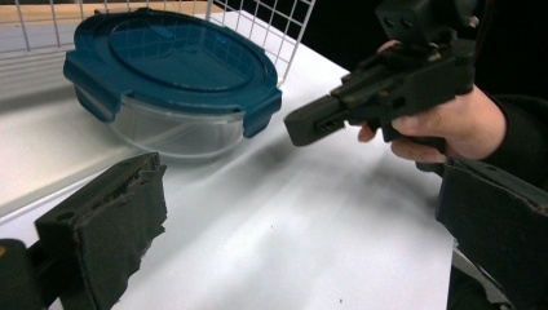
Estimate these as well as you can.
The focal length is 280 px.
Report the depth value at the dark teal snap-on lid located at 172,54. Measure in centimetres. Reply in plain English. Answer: In this image, the depth of the dark teal snap-on lid located at 172,54 is roughly 21.6 cm.
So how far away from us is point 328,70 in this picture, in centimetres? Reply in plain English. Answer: In camera coordinates, point 328,70 has a depth of 51.1 cm.
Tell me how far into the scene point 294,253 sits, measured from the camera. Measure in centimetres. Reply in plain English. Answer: From the lens, point 294,253 is about 21.7 cm away.
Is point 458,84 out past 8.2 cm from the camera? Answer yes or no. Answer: Yes
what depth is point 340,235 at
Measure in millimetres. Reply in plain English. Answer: The distance from the camera to point 340,235 is 244 mm.
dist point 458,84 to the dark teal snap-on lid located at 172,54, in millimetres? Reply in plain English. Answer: As the crow flies, point 458,84 to the dark teal snap-on lid located at 172,54 is 206 mm.
